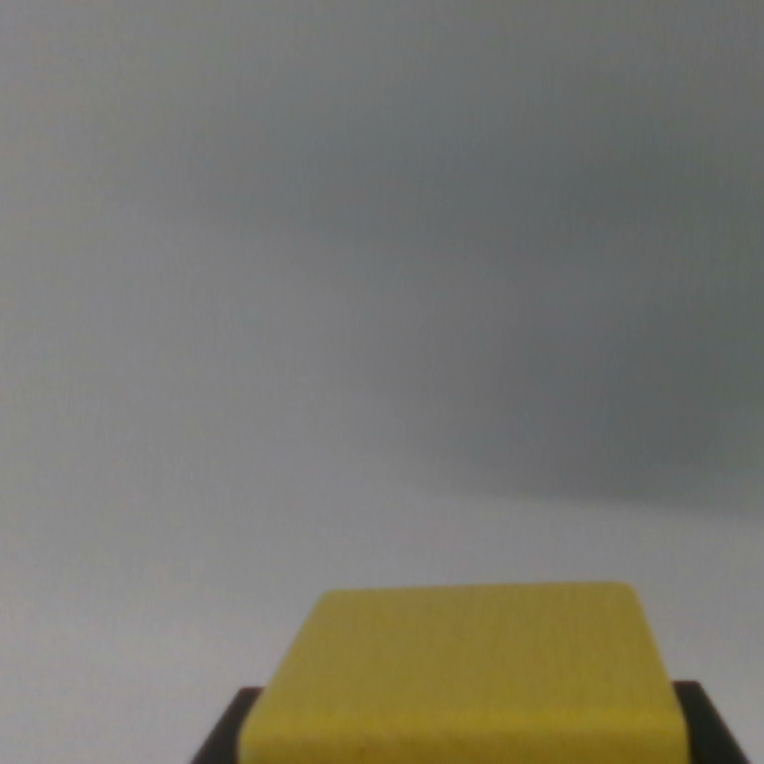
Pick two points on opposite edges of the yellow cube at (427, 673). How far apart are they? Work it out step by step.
True size ≈ 4.3 cm
Opposite edges: (277, 673), (666, 673)
Apparent size = 666 - 277 = 389 px
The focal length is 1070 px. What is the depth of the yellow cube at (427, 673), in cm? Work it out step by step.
Distance from the camera = focal length * true size / apparent size = 1070 * 4.3 / 389 = 11.8 cm
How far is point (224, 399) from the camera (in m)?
0.230
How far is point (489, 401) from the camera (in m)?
0.227
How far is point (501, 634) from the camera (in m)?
0.129
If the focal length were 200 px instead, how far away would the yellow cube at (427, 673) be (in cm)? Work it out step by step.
Distance from the camera = focal length * true size / apparent size = 200 * 4.3 / 389 = 2.2 cm
